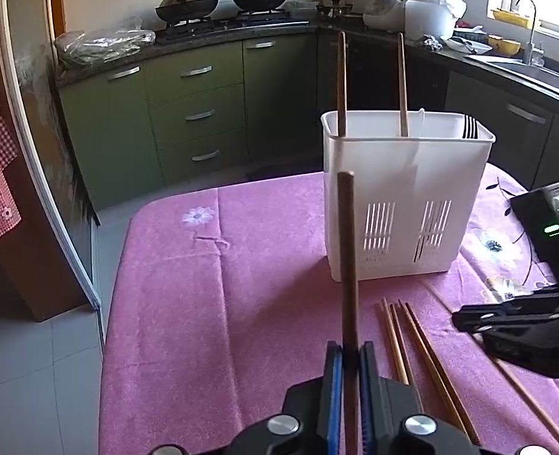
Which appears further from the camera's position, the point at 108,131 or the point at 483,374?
the point at 108,131

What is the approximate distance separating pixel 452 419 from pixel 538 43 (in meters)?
1.543

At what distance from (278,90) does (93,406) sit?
162.1cm

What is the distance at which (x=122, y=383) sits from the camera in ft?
0.945

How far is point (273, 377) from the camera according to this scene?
0.286 meters

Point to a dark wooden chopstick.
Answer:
(346, 255)

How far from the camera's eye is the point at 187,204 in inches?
20.13

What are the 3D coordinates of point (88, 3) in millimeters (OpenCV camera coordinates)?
(-1110, -1236, 1557)

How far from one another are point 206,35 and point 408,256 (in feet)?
5.223

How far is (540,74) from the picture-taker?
104.5 cm

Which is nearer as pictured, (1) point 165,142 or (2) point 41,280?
(2) point 41,280

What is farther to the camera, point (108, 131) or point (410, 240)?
point (108, 131)

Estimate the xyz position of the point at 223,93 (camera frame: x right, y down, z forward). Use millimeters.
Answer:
(-291, -653, 1712)

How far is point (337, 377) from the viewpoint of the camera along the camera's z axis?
10.0 centimetres

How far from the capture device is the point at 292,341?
31.4 cm

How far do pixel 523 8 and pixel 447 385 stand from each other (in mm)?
1761

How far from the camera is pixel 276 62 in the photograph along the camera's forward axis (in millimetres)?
1719

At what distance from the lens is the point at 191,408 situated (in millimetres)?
268
